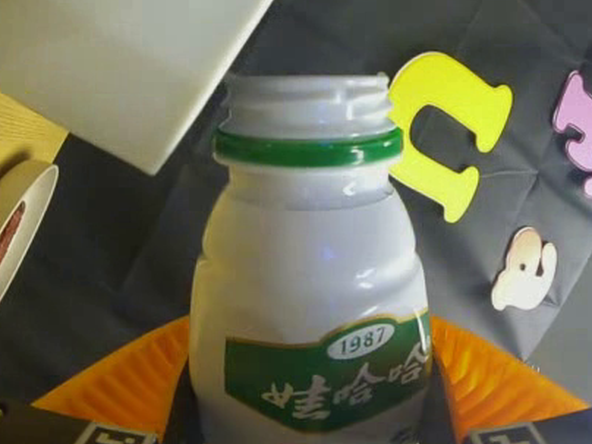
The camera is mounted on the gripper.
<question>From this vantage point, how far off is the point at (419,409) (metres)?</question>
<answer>Close to 0.108 metres.</answer>
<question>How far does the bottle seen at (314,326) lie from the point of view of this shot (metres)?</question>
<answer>0.092 metres or so.</answer>
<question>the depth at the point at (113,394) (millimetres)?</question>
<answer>Looks like 101 millimetres.</answer>
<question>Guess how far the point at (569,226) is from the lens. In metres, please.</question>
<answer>It's about 1.149 metres away.</answer>
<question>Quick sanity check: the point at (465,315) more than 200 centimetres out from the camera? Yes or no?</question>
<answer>no</answer>
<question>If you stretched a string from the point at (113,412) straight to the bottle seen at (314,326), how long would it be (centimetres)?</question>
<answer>roughly 5.1 centimetres</answer>
